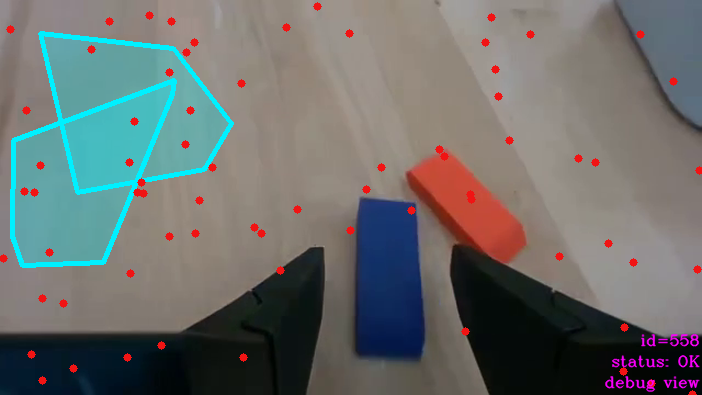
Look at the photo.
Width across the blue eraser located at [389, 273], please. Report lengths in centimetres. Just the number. 2.1
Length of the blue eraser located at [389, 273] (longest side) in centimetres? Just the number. 5.0
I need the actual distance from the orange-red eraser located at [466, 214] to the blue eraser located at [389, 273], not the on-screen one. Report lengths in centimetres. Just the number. 3.6
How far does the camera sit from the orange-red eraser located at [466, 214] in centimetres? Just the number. 12.5
